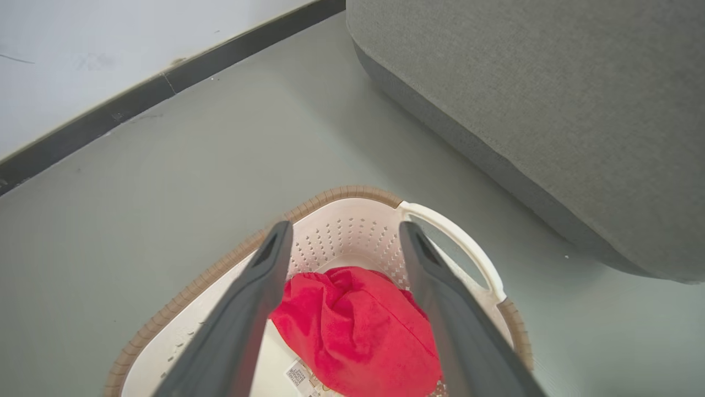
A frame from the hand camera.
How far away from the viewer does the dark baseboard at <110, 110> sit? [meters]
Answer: 0.478 m
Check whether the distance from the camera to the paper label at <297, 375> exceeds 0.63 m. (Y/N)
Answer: N
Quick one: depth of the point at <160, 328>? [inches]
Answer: 9.6 in
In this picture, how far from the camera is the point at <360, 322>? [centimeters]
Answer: 26.8 cm
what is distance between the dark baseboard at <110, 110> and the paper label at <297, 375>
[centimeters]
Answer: 57.2 cm
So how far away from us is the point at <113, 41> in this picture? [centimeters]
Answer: 41.1 cm
